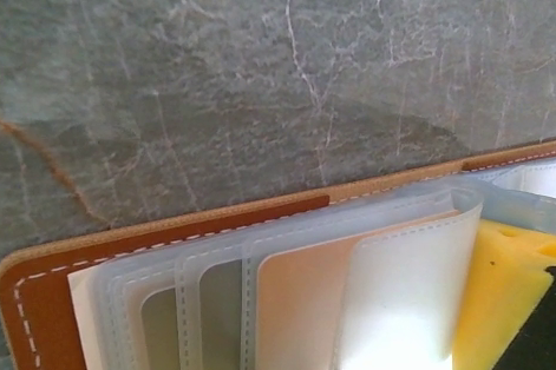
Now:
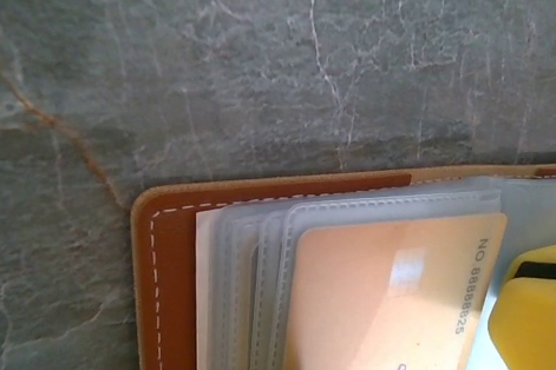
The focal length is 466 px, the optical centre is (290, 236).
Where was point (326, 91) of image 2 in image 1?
[304, 90]
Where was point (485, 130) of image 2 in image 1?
[464, 124]
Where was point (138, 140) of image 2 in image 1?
[108, 147]
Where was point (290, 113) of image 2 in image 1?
[267, 114]
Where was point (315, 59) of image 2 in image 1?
[292, 57]
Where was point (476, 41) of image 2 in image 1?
[455, 35]
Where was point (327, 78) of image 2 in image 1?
[305, 76]
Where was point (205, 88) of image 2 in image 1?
[178, 91]
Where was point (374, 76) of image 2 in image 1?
[353, 73]
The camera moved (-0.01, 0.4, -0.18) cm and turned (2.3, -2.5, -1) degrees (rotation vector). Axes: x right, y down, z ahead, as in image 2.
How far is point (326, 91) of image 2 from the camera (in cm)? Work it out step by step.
Match in image 1: (304, 90)
Lens distortion: small
With the camera's turn undone = (304, 90) rotated by (-2.3, 2.5, 1) degrees = (326, 110)
Shift in y = 110 - 91 = 19 px
Pixels from centre = 110 - 236 = -126 px
Depth = (focal length * move down - pixels from centre * move ahead) / shift = (466 * 0.4 - (-126) * (-0.18)) / 19 = (186.4 - 22.68) / 19 = 163.72 / 19 = 8.6 cm
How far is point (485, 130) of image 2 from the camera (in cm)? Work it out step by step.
Match in image 1: (464, 124)
Lens distortion: small
With the camera's turn undone = (464, 124) rotated by (-2.3, 2.5, 1) degrees = (488, 145)
Shift in y = 145 - 130 = 15 px
Pixels from centre = 145 - 236 = -91 px
Depth = (focal length * move down - pixels from centre * move ahead) / shift = (466 * 0.4 - (-91) * (-0.18)) / 15 = (186.4 - 16.38) / 15 = 170.02 / 15 = 11.3 cm
